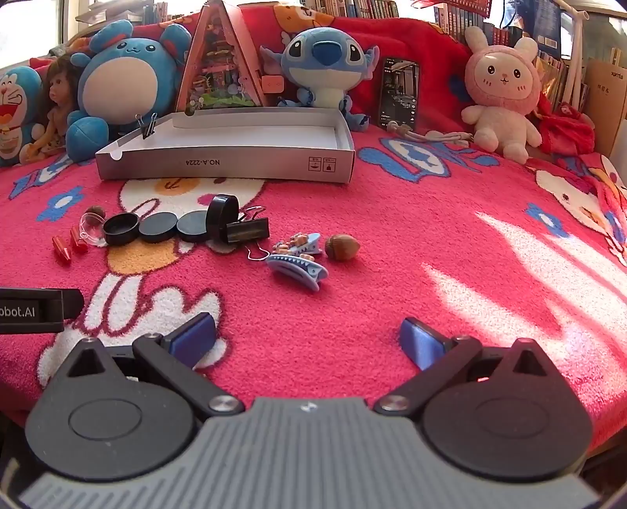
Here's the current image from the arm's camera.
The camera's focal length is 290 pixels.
Say the depth of the surface at 220,319. Report lengths in inches. Number only.
=> 6.0
Depth ordering question: the surface at 95,243 in front of the surface at 88,184 relative to the camera?
=> yes
If you stretched a string from the surface at 88,184 straight to the surface at 445,346, how long would it be? Report lengths in inches. Number only.
=> 15.5
how far past the surface at 445,346 is the surface at 450,229, depth-wise
Report lengths in inches. Number only.
=> 5.6
Distance of the surface at 133,370 from the lens? Report lengths in inches. Number only.
=> 3.0
Compute the norm of the vector from the surface at 390,448 to the surface at 450,229. Report lengths in inches. Number only.
=> 8.9
Range to the surface at 390,448? Report lengths in inches. Number only.
=> 1.7
